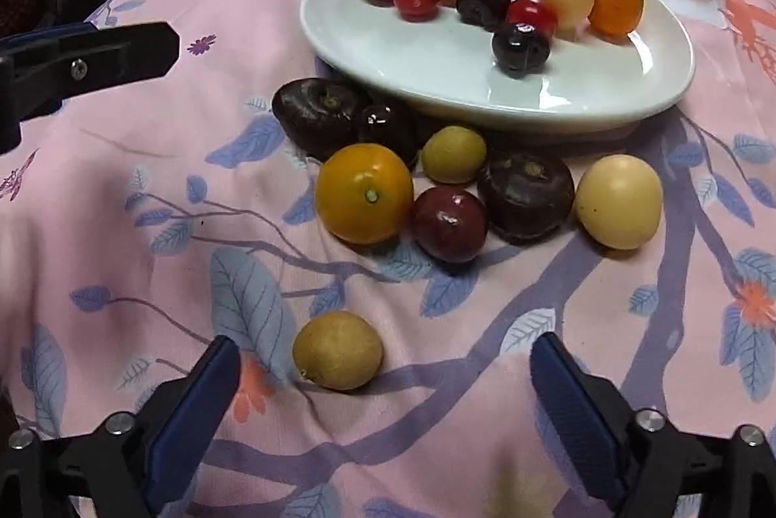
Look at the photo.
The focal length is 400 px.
If the robot kept only the left half of the image, would the part of the white plate seen at (621, 90) still be visible? Answer: no
Taking image rows numbered from the top, is the row of the lone tan fruit seen at (336, 350) minus the row of the yellow-orange fruit seen at (364, 193) positive or negative? Answer: positive
Suppose a robot must pull the white plate seen at (621, 90), not push it, so it ends up further off-centre in the image. Which side of the white plate seen at (621, 90) should the gripper hold, left or right? Answer: right
